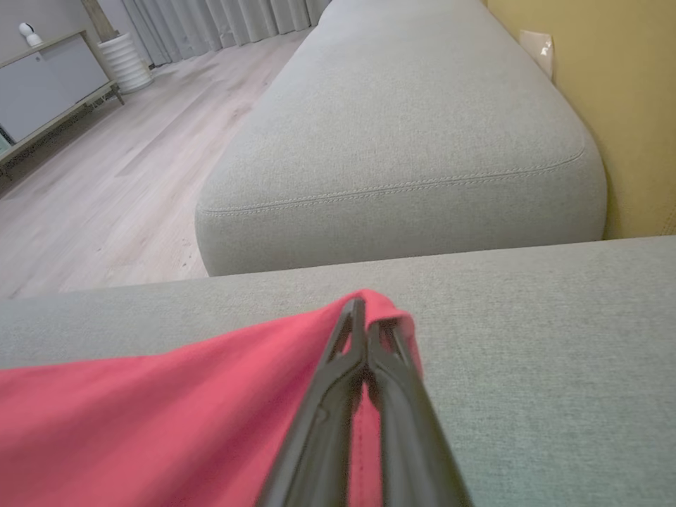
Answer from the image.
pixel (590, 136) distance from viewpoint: 40.8 cm
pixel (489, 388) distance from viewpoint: 16.9 cm
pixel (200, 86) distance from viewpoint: 249.6 cm
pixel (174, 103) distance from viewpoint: 234.6 cm
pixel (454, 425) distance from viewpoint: 15.8 cm
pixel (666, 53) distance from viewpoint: 29.9 cm
